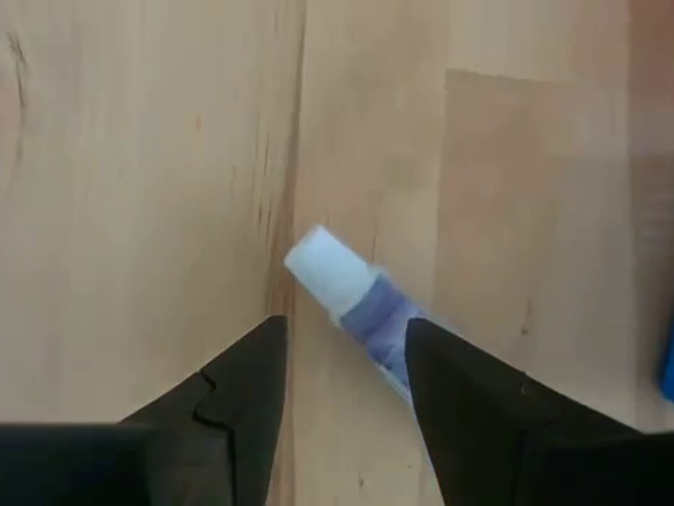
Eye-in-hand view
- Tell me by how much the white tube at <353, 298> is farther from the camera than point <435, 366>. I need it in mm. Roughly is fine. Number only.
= 35
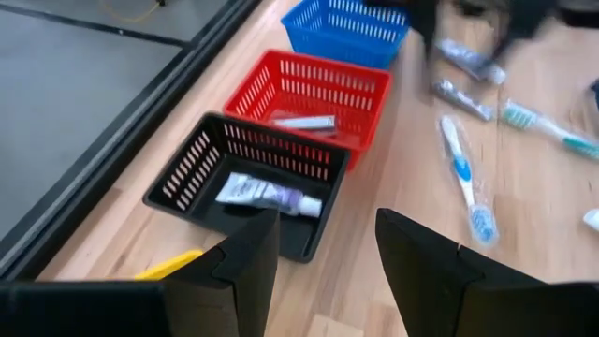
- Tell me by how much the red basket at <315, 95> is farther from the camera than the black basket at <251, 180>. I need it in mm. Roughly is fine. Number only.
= 68
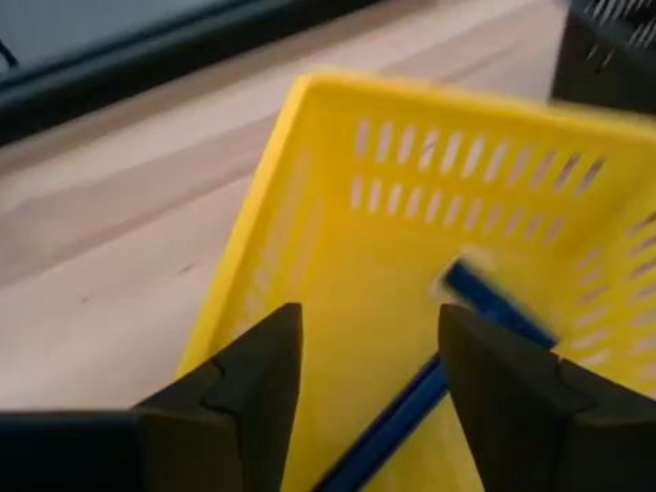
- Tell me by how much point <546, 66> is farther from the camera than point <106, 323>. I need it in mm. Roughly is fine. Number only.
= 62
